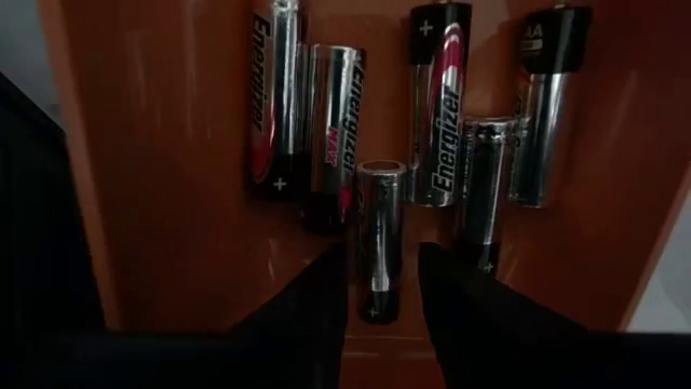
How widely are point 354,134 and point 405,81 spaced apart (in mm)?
21

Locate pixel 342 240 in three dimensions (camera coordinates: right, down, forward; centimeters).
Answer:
(-0.2, 1.3, 11.1)

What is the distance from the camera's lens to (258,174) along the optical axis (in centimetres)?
9.6

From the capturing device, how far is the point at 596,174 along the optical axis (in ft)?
0.302

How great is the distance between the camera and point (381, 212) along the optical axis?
9.8 centimetres

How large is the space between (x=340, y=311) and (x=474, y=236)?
0.047m

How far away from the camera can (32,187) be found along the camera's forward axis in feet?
0.312

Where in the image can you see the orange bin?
(162, 162)

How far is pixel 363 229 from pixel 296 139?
1.25 inches

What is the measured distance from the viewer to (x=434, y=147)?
9.5 cm

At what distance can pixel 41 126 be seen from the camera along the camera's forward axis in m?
0.095

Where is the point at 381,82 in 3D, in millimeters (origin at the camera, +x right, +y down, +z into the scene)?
(9, -32, 98)

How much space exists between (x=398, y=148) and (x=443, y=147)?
0.014m

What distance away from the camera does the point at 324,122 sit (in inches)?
3.63

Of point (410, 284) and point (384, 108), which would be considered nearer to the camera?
point (384, 108)

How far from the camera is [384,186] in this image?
0.096m

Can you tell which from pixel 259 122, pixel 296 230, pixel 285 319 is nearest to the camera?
pixel 285 319
